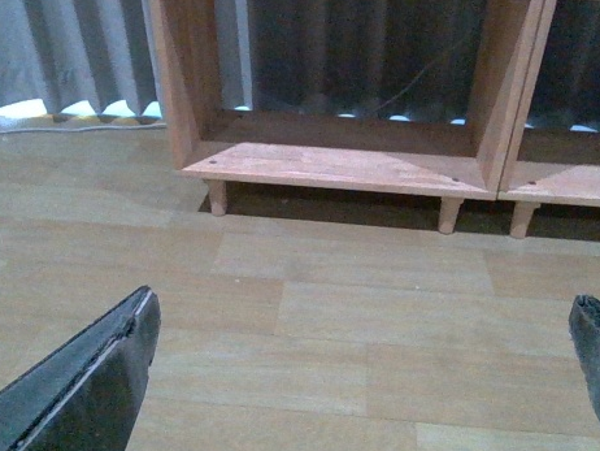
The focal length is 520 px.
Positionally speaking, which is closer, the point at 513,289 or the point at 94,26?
the point at 513,289

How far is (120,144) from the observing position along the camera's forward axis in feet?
4.262

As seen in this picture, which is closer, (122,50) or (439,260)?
(439,260)

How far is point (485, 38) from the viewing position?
0.956 m

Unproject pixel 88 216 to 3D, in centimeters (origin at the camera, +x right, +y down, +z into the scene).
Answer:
(-42.5, -1.9, 105.7)

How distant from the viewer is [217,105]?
110.4 centimetres

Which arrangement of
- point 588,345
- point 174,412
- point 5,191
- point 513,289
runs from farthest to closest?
point 5,191 → point 513,289 → point 174,412 → point 588,345

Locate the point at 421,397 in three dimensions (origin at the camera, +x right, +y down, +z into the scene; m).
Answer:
(0.168, 0.237, 0.721)

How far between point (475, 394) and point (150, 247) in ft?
2.022

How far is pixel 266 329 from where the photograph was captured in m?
0.823

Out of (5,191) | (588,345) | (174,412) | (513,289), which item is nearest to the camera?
(588,345)

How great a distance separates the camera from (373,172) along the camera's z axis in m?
0.972

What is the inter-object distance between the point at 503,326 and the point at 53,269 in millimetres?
771

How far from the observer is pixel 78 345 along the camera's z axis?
0.267ft

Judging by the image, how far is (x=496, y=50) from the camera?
890 millimetres

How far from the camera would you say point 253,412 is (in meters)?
0.705

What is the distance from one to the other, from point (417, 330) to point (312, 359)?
176mm

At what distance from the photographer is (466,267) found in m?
0.945

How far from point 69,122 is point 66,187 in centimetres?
30.6

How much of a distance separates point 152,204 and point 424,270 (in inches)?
22.46

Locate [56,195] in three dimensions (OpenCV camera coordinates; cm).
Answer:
(-51.8, -6.4, 111.5)

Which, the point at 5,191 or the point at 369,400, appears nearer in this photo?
the point at 369,400

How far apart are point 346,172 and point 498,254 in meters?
0.329
